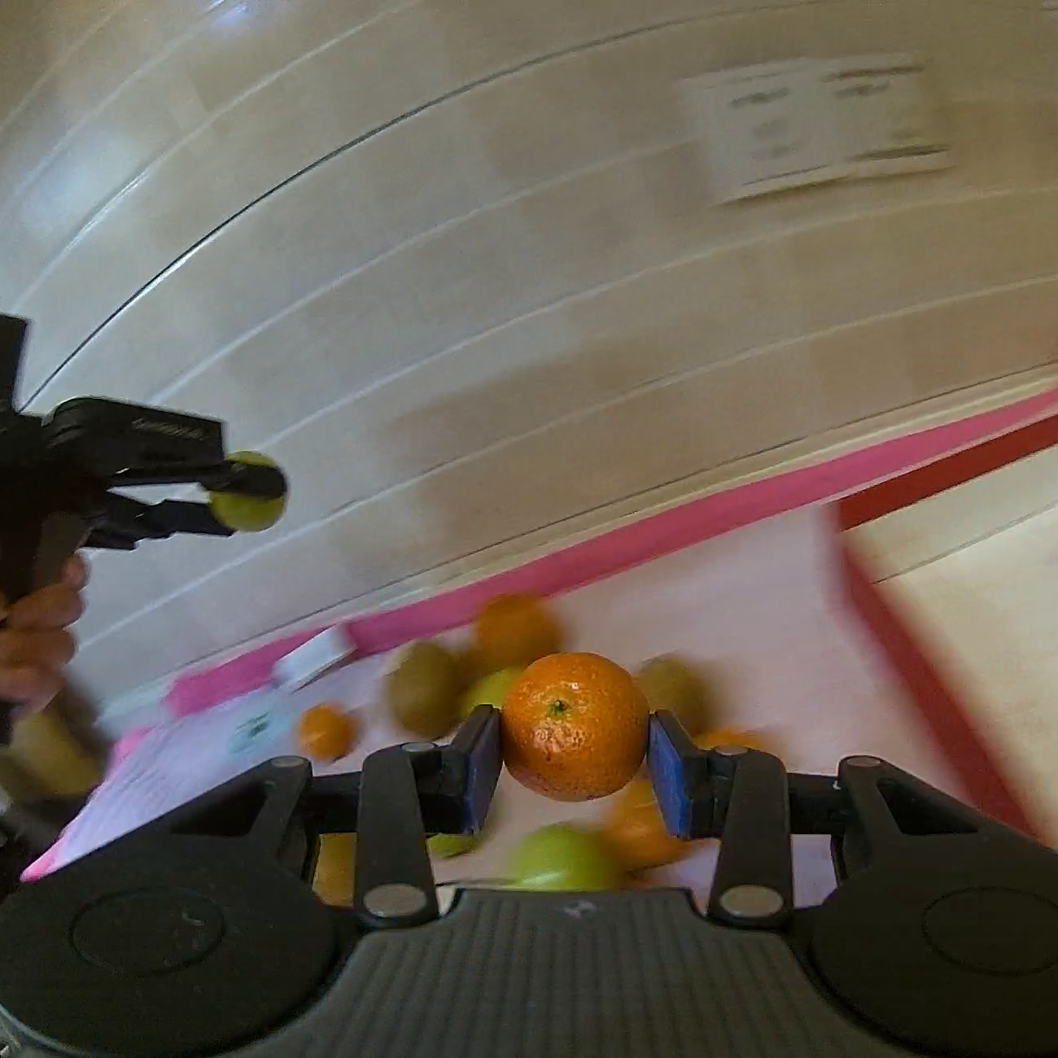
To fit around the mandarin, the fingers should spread 1.3 inches.
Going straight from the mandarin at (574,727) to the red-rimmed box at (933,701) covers 6.7 inches.
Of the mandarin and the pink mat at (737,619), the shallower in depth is the mandarin.
